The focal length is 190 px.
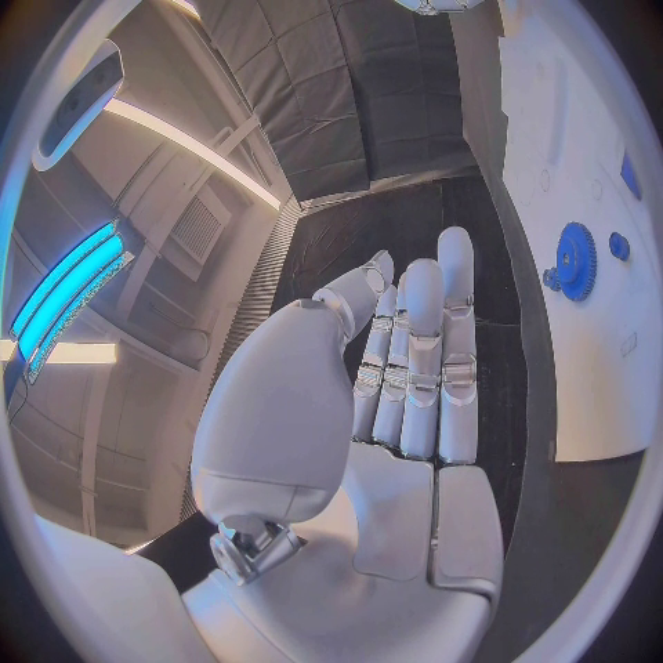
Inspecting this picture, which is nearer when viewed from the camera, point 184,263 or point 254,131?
point 184,263

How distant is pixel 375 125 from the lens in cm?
79.4

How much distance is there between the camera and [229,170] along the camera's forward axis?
1144 millimetres

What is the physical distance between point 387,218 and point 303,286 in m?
0.575

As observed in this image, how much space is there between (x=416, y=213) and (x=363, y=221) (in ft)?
1.016

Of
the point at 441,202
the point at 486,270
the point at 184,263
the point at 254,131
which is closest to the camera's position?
the point at 486,270

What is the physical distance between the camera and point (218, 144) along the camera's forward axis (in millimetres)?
1226

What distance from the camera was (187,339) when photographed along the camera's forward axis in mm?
1342

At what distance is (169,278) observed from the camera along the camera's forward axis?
1.238 meters

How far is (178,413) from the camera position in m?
1.124

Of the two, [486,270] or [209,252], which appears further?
[209,252]

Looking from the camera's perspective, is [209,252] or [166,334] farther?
[209,252]

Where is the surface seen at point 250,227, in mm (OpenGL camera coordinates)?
(-905, 901, -1769)

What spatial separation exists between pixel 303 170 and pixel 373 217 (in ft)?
1.851

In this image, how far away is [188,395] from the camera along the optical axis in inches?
47.01

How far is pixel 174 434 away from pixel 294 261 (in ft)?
4.644

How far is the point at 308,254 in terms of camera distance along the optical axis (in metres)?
1.151

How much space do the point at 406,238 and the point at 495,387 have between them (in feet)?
2.249

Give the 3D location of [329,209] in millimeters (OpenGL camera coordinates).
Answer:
(-46, 719, -1258)

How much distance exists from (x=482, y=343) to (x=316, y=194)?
128.0cm

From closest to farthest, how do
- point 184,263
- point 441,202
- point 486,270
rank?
point 486,270
point 441,202
point 184,263

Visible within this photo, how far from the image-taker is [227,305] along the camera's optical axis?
144.0 centimetres

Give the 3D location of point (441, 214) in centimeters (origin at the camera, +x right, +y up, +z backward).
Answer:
(55.7, 49.9, -83.0)
